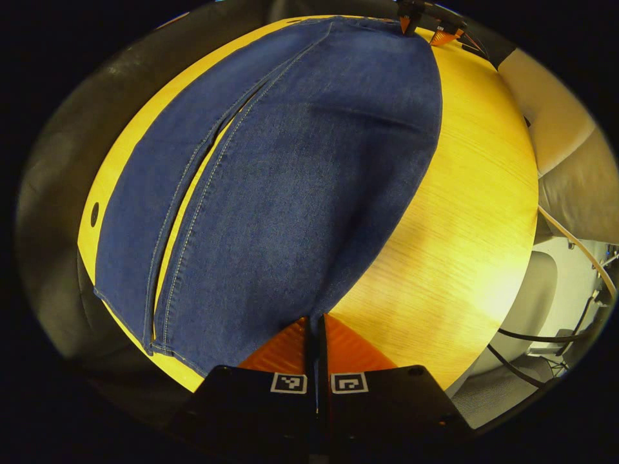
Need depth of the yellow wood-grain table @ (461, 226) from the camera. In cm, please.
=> 12.5 cm
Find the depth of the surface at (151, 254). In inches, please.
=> 7.3 in
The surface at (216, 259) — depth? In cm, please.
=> 16.0 cm
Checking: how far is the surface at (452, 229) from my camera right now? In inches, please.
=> 5.0 in
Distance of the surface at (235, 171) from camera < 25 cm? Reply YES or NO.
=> YES
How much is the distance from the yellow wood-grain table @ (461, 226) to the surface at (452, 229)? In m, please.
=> 0.010 m
